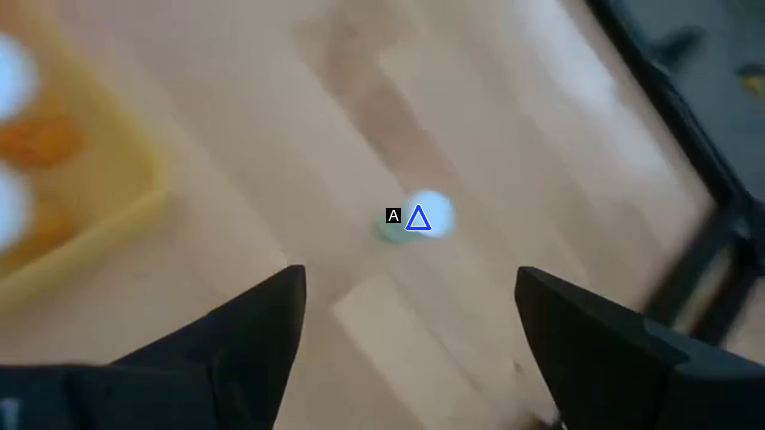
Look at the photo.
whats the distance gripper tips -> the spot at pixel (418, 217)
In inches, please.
4in from the fingertips.
